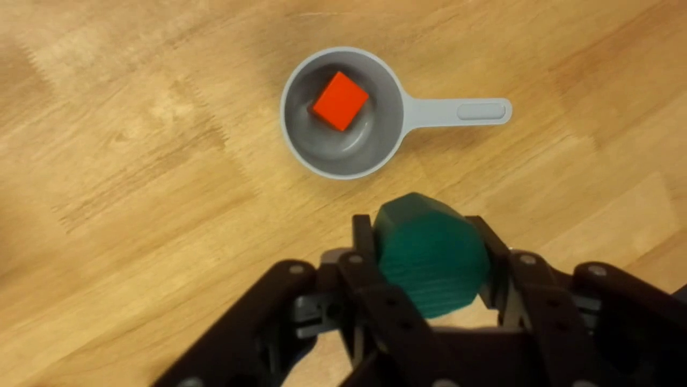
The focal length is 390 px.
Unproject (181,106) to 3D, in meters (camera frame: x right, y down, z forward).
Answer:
(-0.121, -0.066, 0.291)

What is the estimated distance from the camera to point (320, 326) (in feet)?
0.390

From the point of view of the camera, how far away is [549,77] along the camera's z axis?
1.161 feet

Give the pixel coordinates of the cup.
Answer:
[290, 131]

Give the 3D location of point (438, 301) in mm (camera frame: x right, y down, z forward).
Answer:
(32, 37, 137)

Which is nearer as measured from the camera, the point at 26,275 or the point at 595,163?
the point at 26,275

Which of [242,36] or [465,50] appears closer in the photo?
[242,36]

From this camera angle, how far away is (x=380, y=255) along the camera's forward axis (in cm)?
13.5

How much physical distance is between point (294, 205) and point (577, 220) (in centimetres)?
27.9

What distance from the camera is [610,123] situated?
0.378 meters

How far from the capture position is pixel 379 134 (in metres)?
0.303

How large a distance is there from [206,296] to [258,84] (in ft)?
0.574

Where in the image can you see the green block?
[432, 252]

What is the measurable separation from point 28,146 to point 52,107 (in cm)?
3.2

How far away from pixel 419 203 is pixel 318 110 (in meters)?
0.148

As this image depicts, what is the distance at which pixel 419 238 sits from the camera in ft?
0.442

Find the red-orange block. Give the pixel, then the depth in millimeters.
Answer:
[340, 101], 279 millimeters

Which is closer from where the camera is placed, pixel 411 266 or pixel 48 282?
pixel 411 266

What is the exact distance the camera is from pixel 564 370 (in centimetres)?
7.3

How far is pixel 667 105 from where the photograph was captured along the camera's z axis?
15.27 inches
